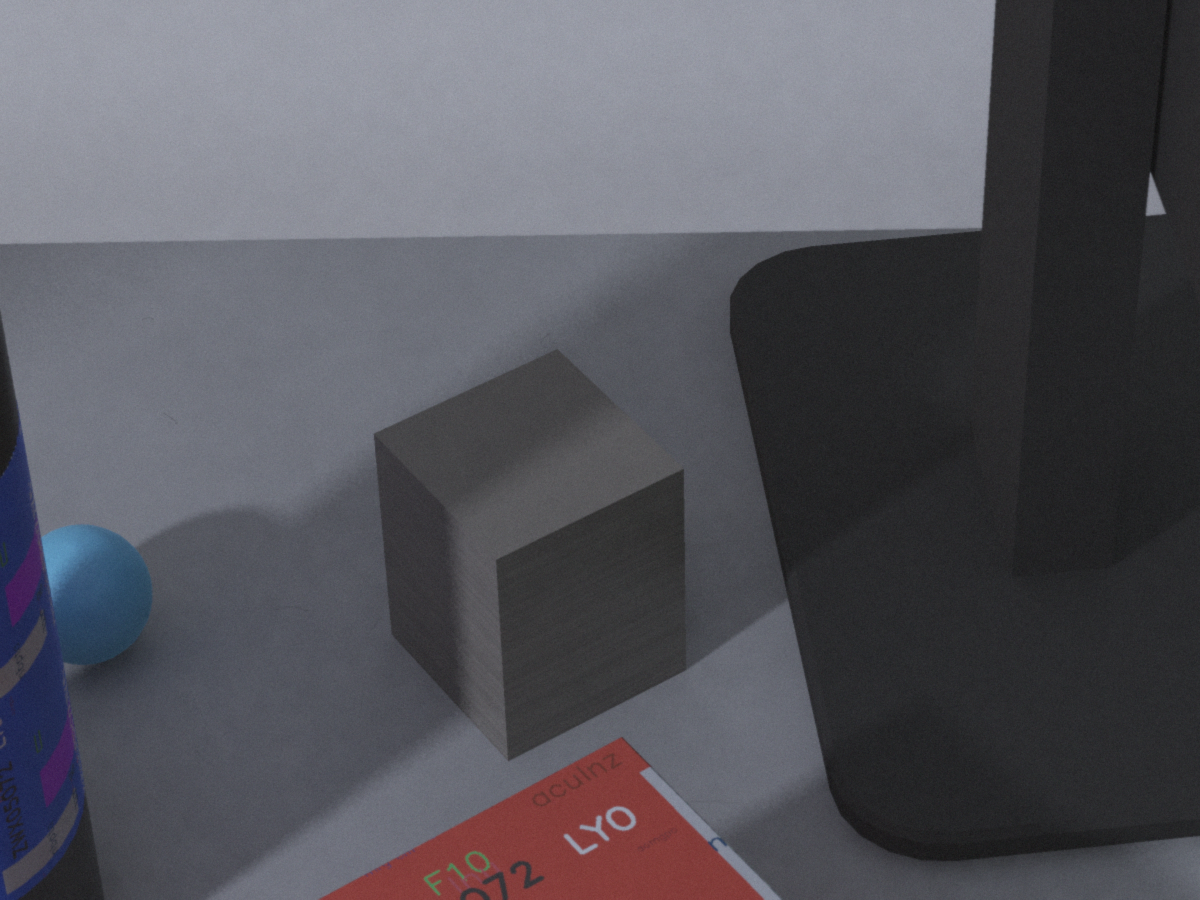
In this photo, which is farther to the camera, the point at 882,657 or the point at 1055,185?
the point at 882,657

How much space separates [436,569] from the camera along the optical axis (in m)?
0.85

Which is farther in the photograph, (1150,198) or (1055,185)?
(1150,198)

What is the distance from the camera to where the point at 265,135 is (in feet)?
8.53

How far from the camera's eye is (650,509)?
0.84 meters

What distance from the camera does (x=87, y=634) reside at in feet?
2.85

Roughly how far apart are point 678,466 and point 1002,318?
0.09m

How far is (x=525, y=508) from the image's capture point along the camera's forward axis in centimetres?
83.1

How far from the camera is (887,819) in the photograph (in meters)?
0.83

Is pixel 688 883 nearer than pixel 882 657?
Yes

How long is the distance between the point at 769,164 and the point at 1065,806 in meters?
1.75

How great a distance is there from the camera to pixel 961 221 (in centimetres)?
250.7

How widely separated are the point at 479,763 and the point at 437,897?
115 millimetres

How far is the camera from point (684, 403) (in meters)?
0.96

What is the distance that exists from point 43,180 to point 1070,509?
5.826ft

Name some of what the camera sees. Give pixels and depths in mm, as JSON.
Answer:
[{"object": "block", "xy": [533, 552], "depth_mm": 825}]

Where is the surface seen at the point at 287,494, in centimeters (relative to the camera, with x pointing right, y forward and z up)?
(-8.1, 93.5, -1.2)

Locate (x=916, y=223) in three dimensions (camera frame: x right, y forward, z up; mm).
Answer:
(220, 2506, 157)
